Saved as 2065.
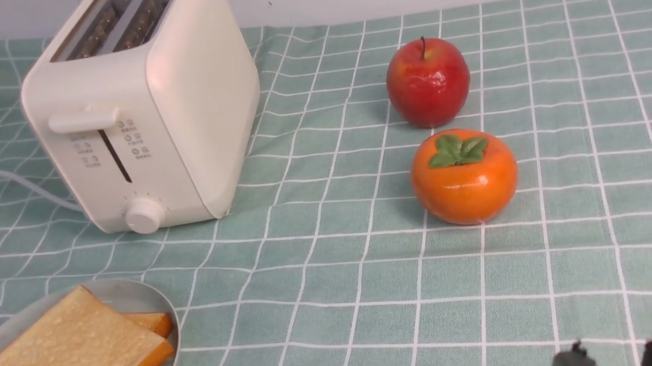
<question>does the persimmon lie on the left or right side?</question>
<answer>right</answer>
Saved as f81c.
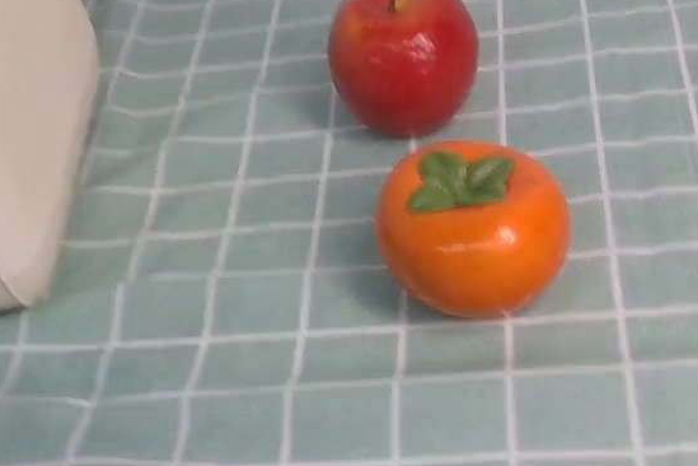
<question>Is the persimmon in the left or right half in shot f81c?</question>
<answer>right</answer>
